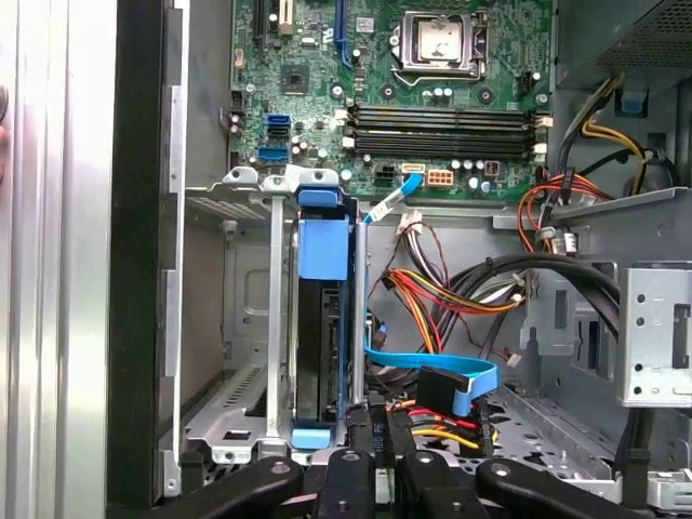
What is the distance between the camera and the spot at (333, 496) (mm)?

93 millimeters

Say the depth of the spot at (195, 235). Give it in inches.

10.5 inches

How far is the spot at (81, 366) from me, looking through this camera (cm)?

34.7 centimeters

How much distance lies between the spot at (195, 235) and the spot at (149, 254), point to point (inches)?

3.8 inches

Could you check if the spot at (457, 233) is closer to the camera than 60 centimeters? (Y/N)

Y

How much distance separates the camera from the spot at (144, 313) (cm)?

17.2 centimeters

